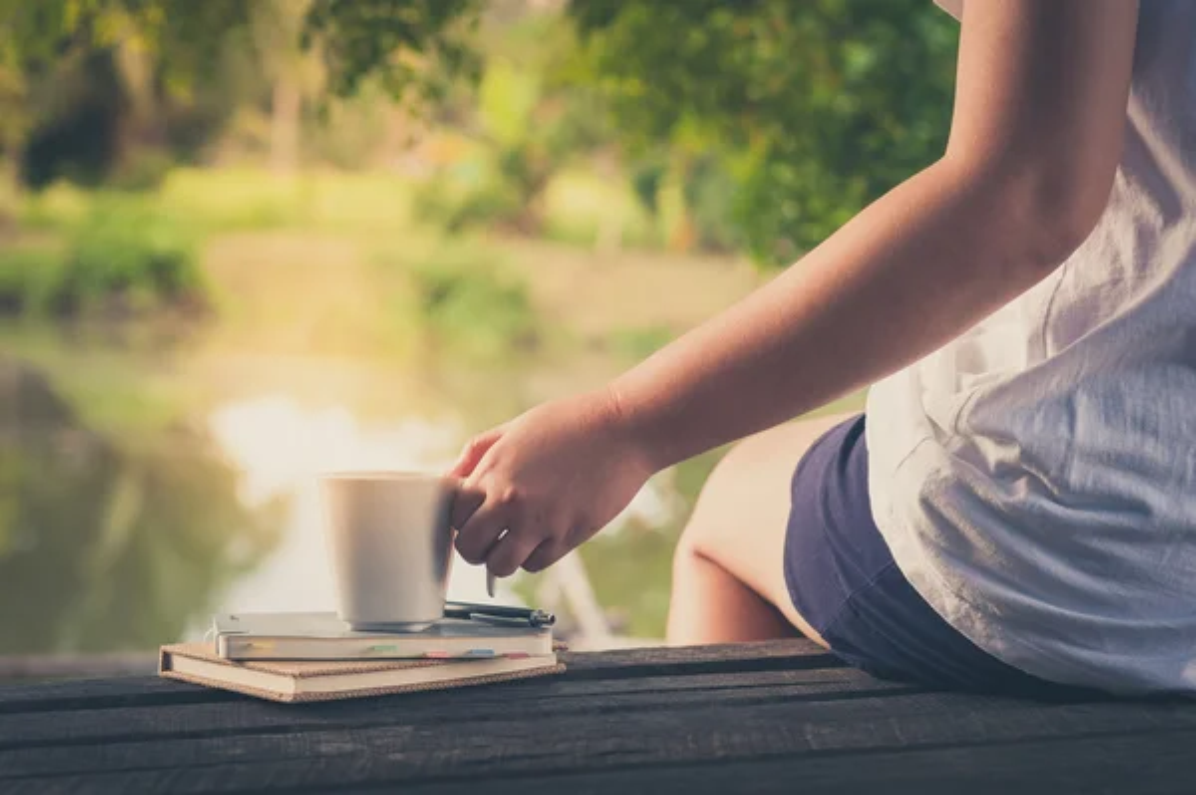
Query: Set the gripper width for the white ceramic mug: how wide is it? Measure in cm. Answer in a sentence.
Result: Measured across, the white ceramic mug comes to 9 cm.
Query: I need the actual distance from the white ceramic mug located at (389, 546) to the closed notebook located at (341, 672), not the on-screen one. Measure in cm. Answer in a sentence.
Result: The white ceramic mug located at (389, 546) and the closed notebook located at (341, 672) sit about 7 cm from each other.
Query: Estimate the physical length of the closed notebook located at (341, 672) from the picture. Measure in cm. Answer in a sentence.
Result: The maximum extent of the closed notebook located at (341, 672) is roughly 21 cm.
